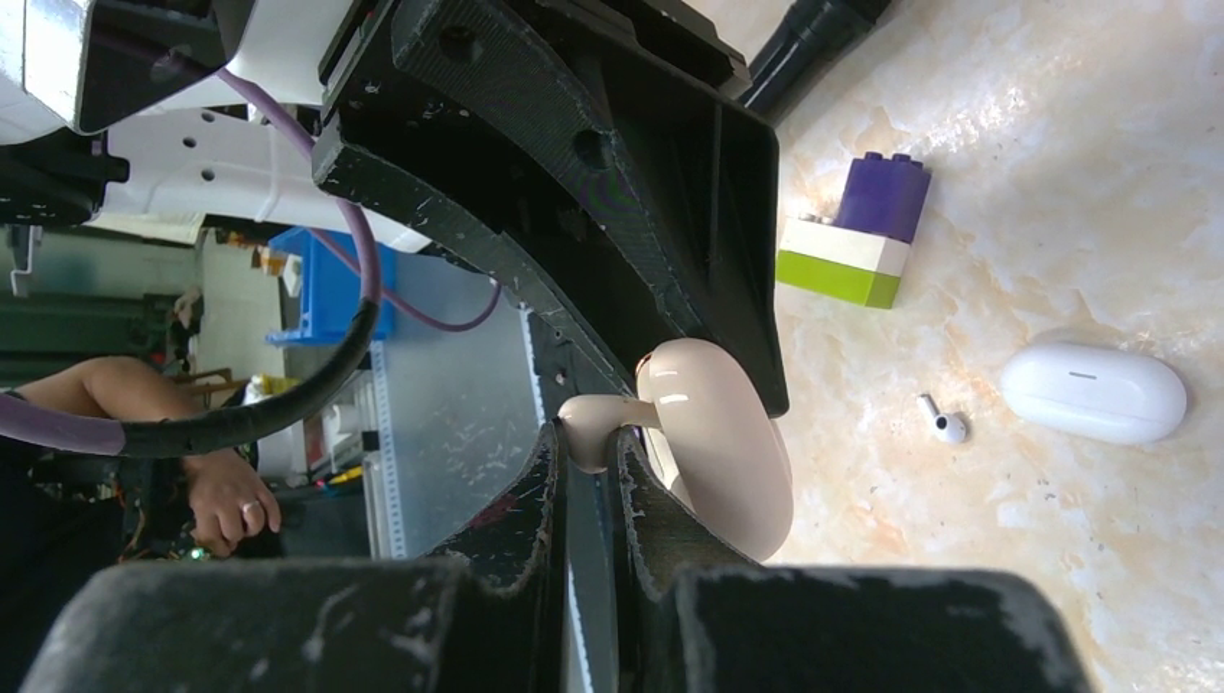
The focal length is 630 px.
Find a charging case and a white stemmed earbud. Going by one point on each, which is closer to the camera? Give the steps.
Charging case: at (1099, 393), depth: about 26.7 cm
White stemmed earbud: at (950, 425), depth: about 32.2 cm
Comparison: 26.7 < 32.2
Closer: charging case
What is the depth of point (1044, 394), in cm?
28.3
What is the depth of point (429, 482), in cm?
77.9
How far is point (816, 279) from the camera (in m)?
0.361
